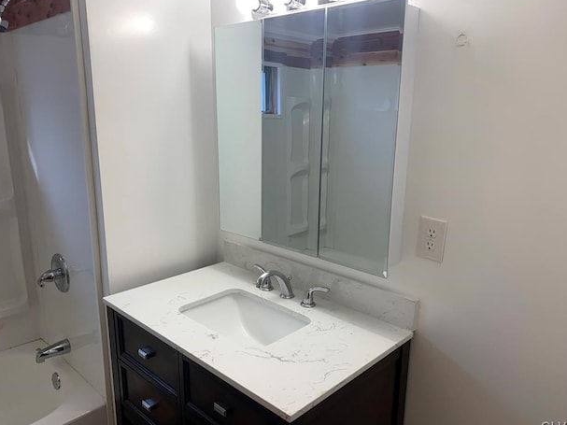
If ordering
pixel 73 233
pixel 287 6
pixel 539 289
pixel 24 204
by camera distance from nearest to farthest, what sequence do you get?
pixel 539 289
pixel 287 6
pixel 73 233
pixel 24 204

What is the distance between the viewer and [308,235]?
1.47 metres

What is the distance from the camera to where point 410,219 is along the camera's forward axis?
1.27m

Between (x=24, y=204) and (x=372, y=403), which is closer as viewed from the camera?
(x=372, y=403)

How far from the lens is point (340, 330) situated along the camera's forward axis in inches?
50.8

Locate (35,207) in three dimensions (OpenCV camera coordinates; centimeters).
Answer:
(-108, -2, 196)

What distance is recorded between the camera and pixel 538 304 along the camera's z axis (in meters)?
1.07

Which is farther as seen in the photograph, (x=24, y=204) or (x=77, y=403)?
(x=24, y=204)

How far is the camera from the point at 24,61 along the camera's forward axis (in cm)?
174

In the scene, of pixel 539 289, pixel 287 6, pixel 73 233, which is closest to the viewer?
pixel 539 289

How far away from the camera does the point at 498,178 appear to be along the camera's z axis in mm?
1083

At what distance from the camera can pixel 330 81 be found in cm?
133

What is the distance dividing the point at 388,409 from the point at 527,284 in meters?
0.55

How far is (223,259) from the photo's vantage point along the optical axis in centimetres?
187

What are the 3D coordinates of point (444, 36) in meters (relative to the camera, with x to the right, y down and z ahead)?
(0.40, -0.43, 1.12)

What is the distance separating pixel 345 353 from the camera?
3.85 ft

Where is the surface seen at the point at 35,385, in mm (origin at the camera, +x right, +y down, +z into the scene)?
(-1137, 791, 2048)

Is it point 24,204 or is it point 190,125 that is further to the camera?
point 24,204

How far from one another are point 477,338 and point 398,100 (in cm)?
66

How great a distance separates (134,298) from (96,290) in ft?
0.63

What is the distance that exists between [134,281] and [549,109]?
4.53 feet

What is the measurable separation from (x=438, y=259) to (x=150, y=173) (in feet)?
3.31

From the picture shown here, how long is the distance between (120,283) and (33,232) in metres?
0.74
